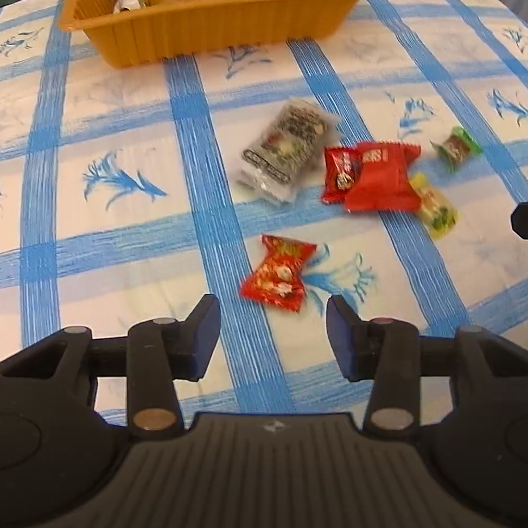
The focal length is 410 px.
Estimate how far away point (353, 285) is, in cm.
23.3
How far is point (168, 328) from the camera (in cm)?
9.6
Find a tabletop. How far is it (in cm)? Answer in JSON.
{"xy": [12, 165], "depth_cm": 26.6}
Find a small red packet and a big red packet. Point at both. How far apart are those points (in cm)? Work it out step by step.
Small red packet: at (338, 175), depth ≈ 25.9 cm
Big red packet: at (379, 177), depth ≈ 24.8 cm
Difference in the image plane ≈ 2.4 cm
Depth difference = 25.9 − 24.8 = 1.1 cm
Total distance = √(difference in the image plane² + depth difference²) = √(2.4² + 1.1²) = 2.6 cm
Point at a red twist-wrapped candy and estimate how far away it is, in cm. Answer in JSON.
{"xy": [279, 273], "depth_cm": 21.9}
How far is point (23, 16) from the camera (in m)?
0.39
